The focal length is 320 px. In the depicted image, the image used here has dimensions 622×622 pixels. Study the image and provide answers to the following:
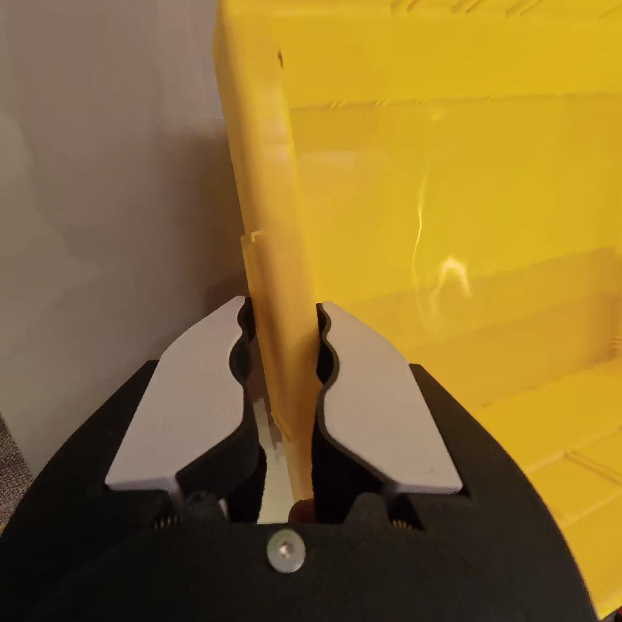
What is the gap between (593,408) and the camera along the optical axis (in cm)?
21.3

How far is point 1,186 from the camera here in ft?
0.37

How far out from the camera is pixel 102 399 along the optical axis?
0.13 metres

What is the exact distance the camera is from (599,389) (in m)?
0.23

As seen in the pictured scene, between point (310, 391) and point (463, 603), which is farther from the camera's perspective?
point (310, 391)

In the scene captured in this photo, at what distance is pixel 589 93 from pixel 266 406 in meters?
0.27

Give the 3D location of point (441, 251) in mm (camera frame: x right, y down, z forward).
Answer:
(72, -33, 193)

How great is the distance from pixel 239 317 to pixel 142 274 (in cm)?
5.6

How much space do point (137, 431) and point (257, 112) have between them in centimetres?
9.3

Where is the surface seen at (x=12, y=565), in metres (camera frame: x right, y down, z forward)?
(-0.047, 0.040, 0.044)

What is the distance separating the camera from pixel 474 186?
0.640ft

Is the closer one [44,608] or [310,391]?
[44,608]

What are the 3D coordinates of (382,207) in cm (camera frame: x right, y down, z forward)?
(3.6, -5.2, 17.3)

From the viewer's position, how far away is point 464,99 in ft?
0.60

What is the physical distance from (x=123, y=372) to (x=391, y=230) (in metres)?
0.15

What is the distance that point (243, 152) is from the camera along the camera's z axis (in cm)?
10.2

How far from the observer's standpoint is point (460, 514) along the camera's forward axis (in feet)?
0.19

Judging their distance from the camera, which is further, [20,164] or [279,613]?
[20,164]

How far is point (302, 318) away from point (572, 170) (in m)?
0.22

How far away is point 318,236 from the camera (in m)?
0.16

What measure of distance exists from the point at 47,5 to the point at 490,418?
28.7cm
